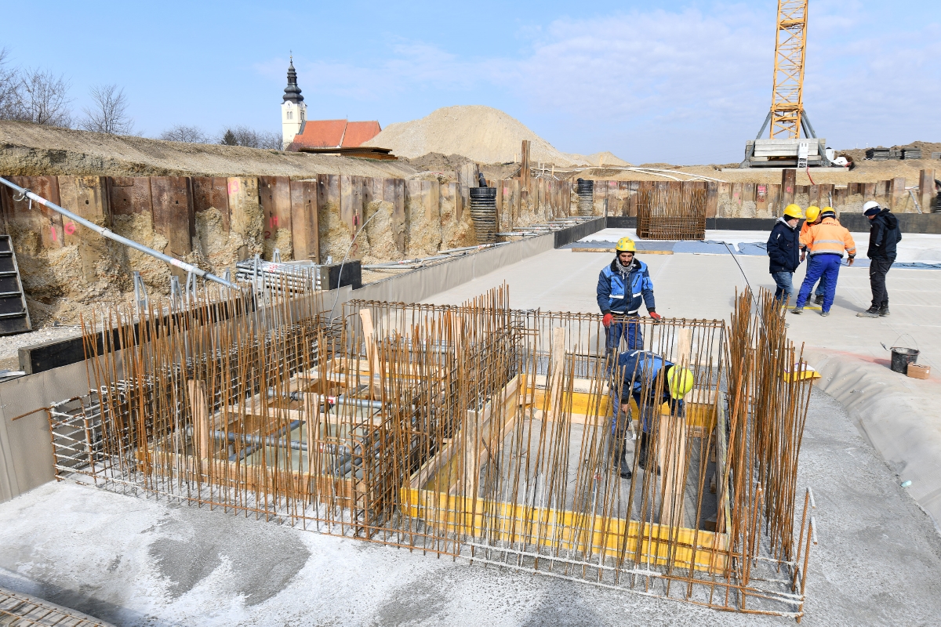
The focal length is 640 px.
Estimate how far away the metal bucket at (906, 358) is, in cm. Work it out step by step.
Opposite edges: (890, 351), (919, 351)
Actual size ≈ 27.7 cm
Size in the image = 919 - 890 = 29 px
Distance from the camera = focal length * actual size / size in the image = 640 * 27.7 / 29 = 611.3 cm
